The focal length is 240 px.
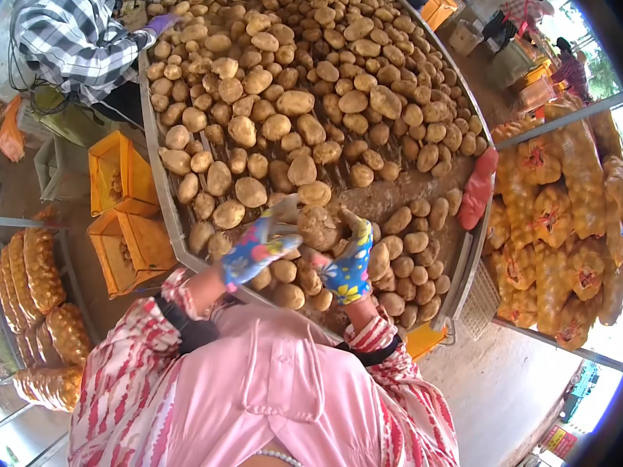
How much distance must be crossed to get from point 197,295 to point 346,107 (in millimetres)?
496

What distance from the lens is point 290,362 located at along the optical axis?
0.821ft

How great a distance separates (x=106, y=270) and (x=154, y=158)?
0.579 metres

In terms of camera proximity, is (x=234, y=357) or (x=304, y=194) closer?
(x=234, y=357)

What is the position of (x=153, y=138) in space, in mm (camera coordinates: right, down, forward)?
(-367, -227, 442)

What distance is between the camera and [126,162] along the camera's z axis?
648mm

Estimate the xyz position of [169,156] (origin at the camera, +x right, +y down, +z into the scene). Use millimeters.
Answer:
(-316, -175, 449)

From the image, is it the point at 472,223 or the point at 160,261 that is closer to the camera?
the point at 472,223

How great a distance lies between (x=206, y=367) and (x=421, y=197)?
62.2 cm

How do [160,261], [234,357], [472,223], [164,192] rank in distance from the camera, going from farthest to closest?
1. [160,261]
2. [472,223]
3. [164,192]
4. [234,357]

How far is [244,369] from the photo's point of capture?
225 mm

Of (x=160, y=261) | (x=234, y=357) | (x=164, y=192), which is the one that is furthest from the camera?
(x=160, y=261)

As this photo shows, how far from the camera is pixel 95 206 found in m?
0.617

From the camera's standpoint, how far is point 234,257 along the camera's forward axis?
31.6 cm

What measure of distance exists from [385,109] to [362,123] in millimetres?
70

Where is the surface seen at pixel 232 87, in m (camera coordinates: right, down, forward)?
(-0.167, -0.325, 0.435)

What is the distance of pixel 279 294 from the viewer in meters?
0.505

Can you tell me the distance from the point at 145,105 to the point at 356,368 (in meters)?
0.714

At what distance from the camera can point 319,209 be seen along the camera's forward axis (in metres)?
0.327

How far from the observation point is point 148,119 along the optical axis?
436mm

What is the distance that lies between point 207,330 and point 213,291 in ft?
0.196

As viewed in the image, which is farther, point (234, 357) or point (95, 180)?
point (95, 180)

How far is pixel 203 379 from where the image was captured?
20.0 cm
